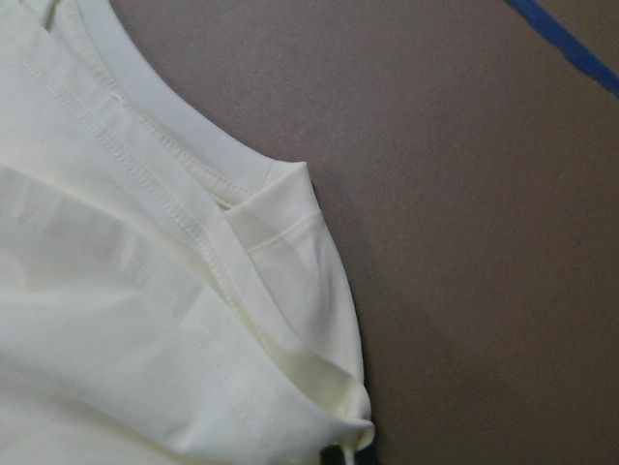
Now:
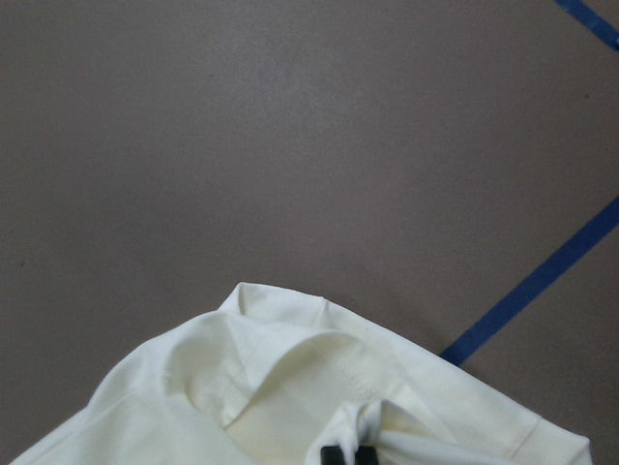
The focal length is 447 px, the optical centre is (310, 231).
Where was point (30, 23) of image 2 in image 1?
out of view
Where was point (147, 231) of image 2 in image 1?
out of view
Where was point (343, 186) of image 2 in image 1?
out of view
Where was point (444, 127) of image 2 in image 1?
out of view
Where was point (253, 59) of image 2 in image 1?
out of view
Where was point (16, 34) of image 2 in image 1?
out of view
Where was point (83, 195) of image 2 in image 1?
out of view
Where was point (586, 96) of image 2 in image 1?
out of view
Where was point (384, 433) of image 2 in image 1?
out of view
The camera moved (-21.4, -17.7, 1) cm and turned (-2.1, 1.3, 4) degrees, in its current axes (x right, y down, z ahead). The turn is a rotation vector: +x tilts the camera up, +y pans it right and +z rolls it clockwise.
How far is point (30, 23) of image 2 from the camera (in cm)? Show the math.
Match in image 1: out of view, so can't triangulate
Depth by eye ≈ 28.3 cm
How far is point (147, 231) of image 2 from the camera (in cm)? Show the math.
Match in image 1: out of view, so can't triangulate
Depth by eye ≈ 24.8 cm
